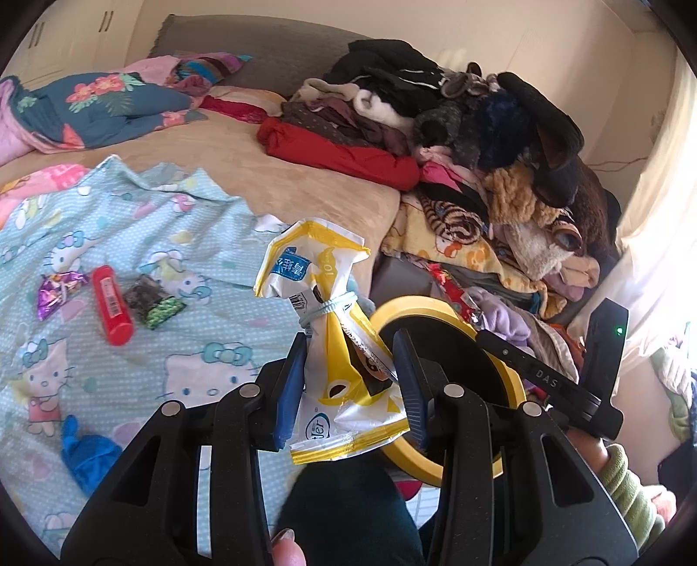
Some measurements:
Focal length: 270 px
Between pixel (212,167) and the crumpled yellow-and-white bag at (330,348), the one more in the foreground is the crumpled yellow-and-white bag at (330,348).
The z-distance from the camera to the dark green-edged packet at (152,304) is 21.9 cm.
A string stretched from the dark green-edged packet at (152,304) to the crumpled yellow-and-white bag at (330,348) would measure 22.7 cm.
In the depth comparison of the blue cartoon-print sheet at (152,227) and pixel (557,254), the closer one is the blue cartoon-print sheet at (152,227).
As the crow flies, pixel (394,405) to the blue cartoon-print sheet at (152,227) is 37.7 cm.
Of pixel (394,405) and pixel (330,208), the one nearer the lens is pixel (394,405).
